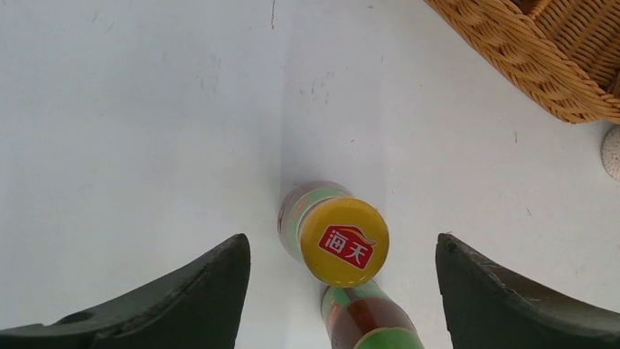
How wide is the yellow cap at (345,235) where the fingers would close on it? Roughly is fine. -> approx. 3 cm
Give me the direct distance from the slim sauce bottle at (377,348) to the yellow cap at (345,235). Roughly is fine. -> approx. 8 cm
